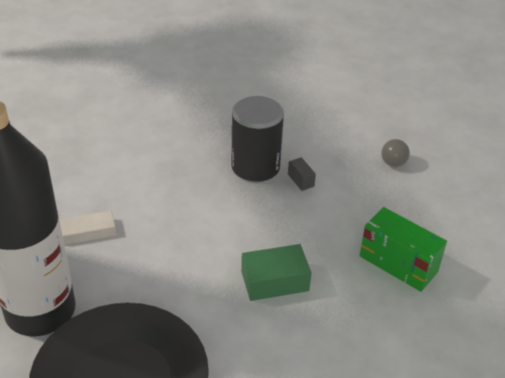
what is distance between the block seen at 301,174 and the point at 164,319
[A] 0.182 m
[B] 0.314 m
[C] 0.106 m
B
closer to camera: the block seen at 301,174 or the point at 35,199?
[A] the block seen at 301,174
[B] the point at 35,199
B
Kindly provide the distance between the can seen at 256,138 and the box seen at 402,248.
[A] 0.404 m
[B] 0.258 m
B
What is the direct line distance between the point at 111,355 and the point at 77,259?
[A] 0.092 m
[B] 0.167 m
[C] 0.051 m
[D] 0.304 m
B
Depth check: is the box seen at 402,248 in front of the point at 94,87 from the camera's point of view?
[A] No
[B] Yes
B
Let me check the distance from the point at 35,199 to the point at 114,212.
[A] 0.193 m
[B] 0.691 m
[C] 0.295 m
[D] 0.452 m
C
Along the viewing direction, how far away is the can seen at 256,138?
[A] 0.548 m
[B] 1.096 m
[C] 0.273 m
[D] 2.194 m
B
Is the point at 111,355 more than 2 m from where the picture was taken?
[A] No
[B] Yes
A
